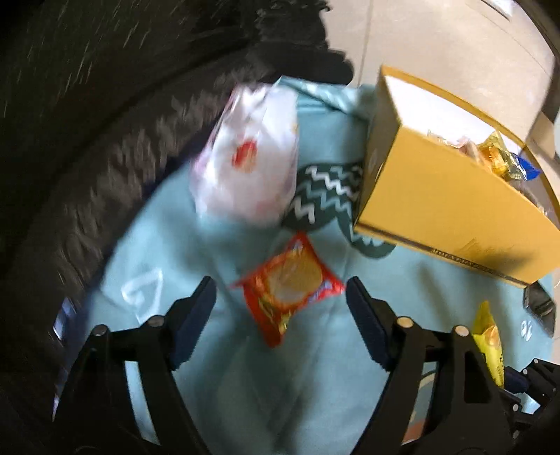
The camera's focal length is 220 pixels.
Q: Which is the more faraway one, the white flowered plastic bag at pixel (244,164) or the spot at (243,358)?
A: the white flowered plastic bag at pixel (244,164)
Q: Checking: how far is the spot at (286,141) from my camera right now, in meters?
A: 0.211 metres
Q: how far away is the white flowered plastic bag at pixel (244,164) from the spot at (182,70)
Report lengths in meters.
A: 0.158 metres
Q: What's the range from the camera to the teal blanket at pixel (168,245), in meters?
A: 0.172 metres
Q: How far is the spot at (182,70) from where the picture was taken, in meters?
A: 0.191 metres
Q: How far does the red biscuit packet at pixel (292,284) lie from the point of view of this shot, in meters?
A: 0.164 metres
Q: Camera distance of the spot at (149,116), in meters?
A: 0.168 metres
